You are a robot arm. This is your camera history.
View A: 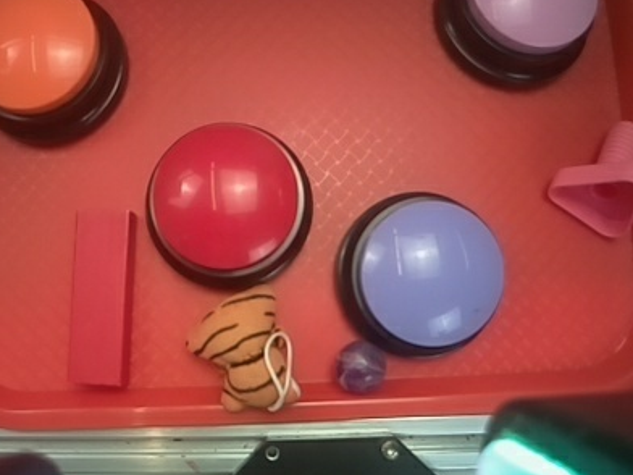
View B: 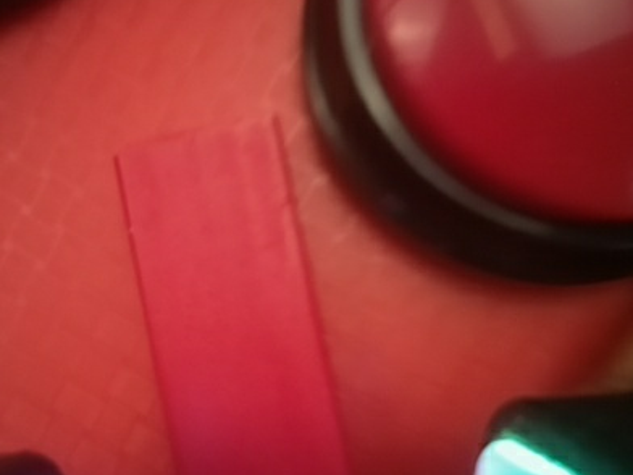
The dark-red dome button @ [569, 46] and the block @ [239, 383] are 6.7 centimeters apart.
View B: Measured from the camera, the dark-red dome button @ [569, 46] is 7.2 centimeters away.
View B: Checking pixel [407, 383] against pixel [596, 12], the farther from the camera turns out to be pixel [407, 383].
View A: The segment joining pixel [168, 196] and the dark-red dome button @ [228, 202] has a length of 3.0 centimeters.
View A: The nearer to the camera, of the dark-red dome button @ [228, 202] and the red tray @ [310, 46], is the dark-red dome button.
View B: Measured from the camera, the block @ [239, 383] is 8.2 centimeters away.
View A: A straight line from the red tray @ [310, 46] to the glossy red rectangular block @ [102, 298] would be 17.7 centimeters long.
